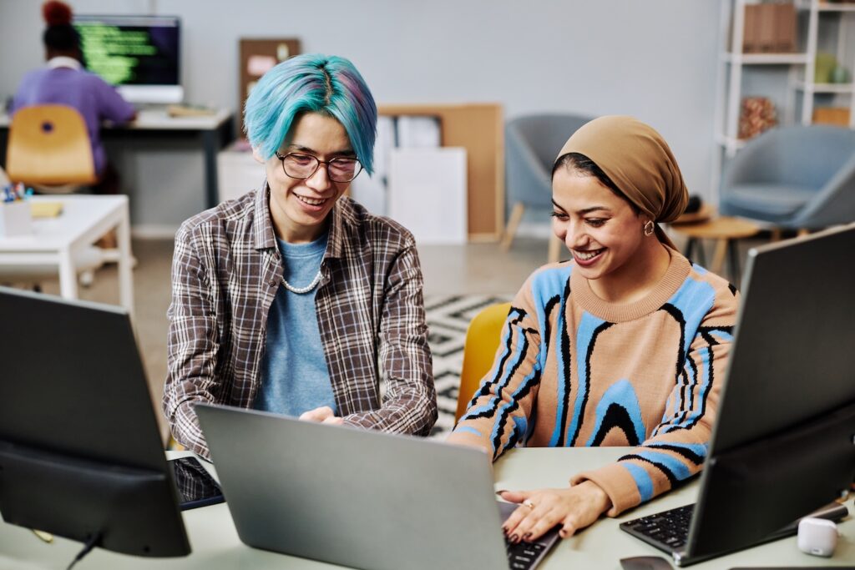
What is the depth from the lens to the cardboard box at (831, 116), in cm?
546.5
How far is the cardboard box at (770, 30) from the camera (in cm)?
539.8
